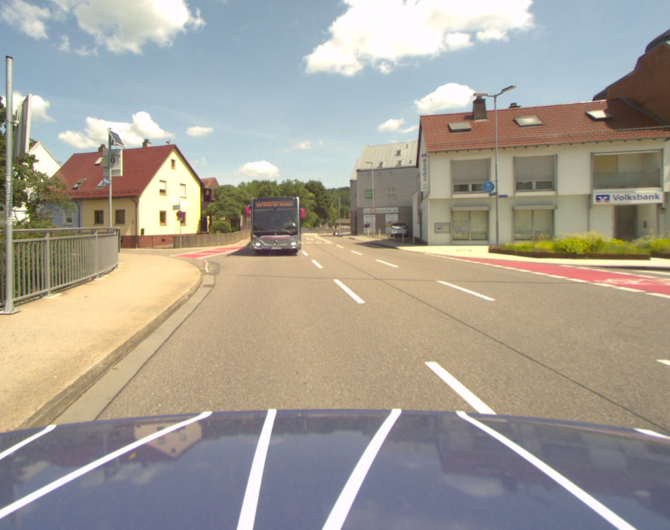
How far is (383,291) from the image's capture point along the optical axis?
9.25 metres

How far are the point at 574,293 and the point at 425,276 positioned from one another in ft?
12.3

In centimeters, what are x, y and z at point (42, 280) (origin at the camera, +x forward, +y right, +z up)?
(617, -552, -34)

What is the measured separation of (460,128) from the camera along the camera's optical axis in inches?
1006

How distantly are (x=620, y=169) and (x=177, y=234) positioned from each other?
1276 inches

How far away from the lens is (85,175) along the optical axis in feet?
98.6

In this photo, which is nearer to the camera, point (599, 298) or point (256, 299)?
point (256, 299)

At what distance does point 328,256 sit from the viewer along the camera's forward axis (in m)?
19.3

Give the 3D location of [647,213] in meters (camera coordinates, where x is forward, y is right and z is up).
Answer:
(24.34, 17.48, 3.12)

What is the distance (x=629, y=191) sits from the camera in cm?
2332

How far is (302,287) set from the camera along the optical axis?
9.69 m

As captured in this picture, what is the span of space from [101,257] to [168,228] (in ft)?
79.0

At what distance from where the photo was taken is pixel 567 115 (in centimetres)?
2596

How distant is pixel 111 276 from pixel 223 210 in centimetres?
2517

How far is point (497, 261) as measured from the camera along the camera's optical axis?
16671mm

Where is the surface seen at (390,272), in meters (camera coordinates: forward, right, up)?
(13.13, 1.75, -0.19)

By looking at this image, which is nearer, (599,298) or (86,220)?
(599,298)

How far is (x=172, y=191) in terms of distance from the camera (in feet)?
102

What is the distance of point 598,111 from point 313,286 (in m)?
25.6

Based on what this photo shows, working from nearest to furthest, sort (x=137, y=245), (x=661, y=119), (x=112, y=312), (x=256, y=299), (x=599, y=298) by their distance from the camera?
(x=112, y=312) → (x=256, y=299) → (x=599, y=298) → (x=661, y=119) → (x=137, y=245)

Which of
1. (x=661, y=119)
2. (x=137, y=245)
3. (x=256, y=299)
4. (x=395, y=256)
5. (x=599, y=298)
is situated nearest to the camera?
(x=256, y=299)

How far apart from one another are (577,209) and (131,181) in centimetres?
3155

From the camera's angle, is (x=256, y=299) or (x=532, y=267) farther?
(x=532, y=267)
